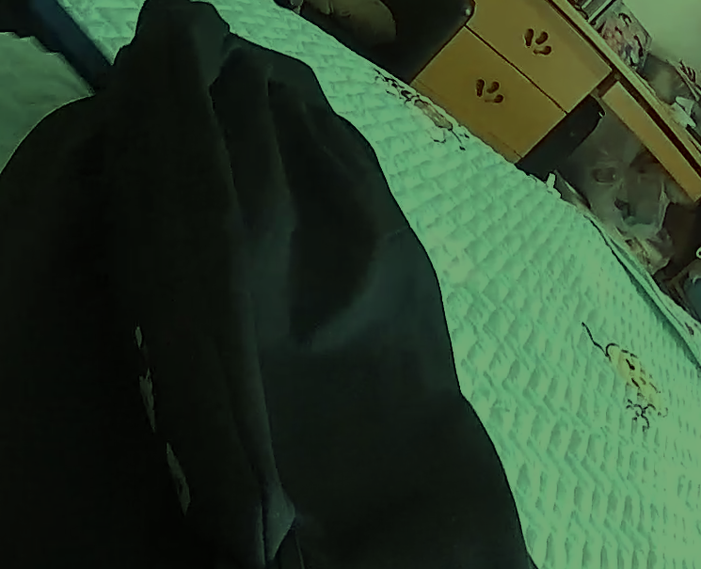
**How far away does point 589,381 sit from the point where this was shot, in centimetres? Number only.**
55.3

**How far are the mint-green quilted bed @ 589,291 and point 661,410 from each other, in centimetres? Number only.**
14.3

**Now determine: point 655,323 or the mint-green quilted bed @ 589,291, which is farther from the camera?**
point 655,323

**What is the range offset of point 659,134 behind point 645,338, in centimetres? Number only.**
91.1

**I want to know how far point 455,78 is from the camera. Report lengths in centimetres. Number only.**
143.0

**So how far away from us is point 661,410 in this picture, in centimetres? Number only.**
65.0

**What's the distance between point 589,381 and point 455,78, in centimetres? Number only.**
101.2

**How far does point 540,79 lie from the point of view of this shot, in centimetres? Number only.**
147.2

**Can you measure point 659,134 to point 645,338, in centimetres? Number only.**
111.4

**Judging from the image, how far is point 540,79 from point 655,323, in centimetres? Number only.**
78.1

